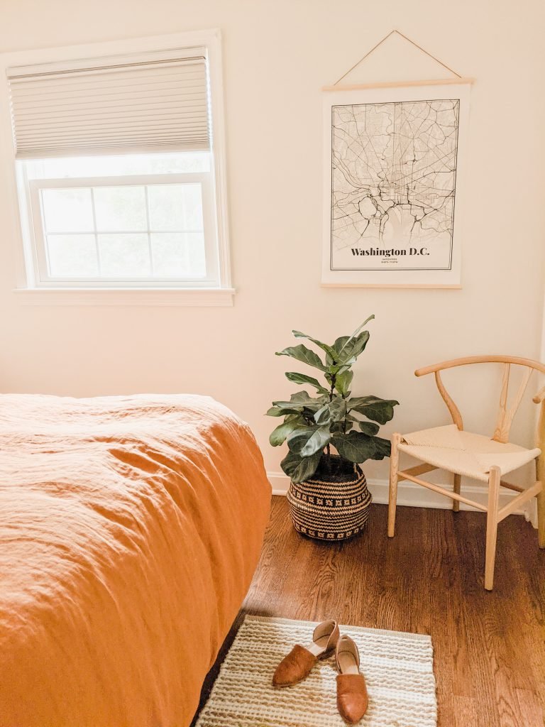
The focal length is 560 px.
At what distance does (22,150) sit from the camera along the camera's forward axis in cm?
287

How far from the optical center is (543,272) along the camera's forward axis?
2420 mm

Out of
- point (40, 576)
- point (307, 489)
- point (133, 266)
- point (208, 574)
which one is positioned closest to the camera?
point (40, 576)

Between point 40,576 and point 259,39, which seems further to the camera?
point 259,39

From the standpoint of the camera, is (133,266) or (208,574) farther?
(133,266)

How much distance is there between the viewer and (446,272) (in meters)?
2.49

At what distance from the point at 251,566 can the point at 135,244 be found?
1843 millimetres

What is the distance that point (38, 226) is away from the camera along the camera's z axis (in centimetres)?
301

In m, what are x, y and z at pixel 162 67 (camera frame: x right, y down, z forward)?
(-0.51, -1.37, 2.60)

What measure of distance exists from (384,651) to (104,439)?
1.07 m

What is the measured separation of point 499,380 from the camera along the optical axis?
255 cm

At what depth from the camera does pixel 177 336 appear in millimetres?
2859

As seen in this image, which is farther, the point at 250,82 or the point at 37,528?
the point at 250,82

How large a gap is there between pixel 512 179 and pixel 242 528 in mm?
1826

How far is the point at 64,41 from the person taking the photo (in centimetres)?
270

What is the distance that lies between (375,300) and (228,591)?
156 cm

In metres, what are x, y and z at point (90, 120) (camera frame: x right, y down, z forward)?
(-0.89, -1.19, 2.75)

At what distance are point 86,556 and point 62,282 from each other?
2.30 m

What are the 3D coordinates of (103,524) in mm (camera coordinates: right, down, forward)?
(-333, 317, 1112)

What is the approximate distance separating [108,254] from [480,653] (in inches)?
95.5

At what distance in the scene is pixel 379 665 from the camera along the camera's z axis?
1.66m

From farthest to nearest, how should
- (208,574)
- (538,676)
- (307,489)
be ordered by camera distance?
(307,489) > (538,676) > (208,574)

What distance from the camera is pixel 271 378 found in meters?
2.79
